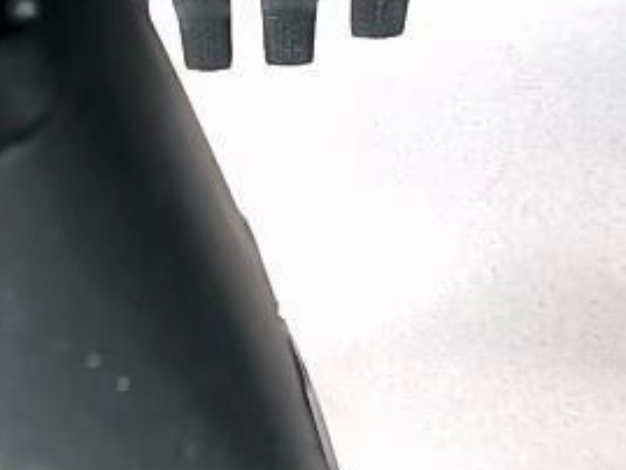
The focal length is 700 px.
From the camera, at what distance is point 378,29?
0.486 feet

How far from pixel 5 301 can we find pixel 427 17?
612 millimetres

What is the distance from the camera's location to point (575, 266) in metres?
0.635

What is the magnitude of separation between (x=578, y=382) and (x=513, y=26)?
312 mm

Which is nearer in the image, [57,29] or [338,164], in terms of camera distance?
[57,29]

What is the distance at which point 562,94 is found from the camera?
59.3cm

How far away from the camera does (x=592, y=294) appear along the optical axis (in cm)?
63.6

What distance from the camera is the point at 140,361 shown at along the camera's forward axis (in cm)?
7.1

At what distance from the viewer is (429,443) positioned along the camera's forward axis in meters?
0.767

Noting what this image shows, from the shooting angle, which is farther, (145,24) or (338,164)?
(338,164)

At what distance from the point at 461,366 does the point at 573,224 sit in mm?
181

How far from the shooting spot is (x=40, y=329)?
0.063 m

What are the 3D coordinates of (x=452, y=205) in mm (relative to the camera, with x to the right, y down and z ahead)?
(127, -30, 670)

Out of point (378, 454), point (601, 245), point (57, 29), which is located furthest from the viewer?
point (378, 454)

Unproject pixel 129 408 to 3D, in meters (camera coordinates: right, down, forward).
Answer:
(-0.019, 0.018, 0.073)

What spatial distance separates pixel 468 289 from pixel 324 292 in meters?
0.157

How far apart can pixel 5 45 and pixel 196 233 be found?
0.091 ft

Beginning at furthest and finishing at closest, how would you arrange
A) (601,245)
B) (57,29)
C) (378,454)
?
(378,454) > (601,245) > (57,29)

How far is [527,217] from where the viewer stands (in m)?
0.641

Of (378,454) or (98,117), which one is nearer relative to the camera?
(98,117)

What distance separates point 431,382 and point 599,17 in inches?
14.82

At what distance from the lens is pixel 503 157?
0.632 metres

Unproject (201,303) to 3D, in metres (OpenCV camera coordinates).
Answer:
(-0.012, 0.007, 0.074)
